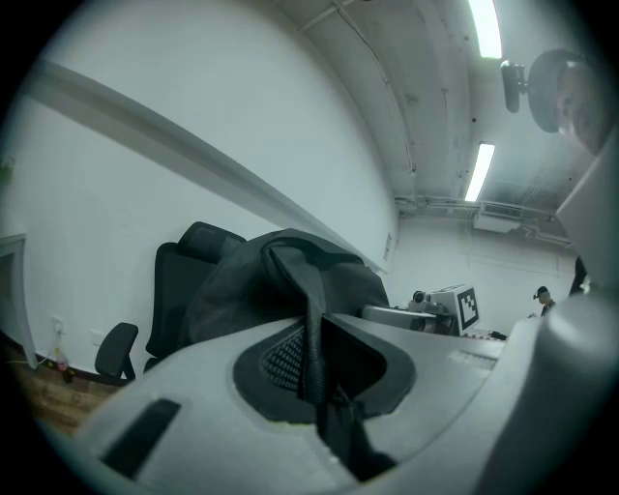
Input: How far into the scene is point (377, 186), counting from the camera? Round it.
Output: About 80 in.
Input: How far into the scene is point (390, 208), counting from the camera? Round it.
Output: About 102 in.
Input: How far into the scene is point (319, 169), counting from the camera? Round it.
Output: About 42 in.
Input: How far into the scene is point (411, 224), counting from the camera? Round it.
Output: About 123 in.
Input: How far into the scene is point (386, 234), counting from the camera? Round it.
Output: About 100 in.
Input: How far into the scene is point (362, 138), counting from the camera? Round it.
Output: About 61 in.
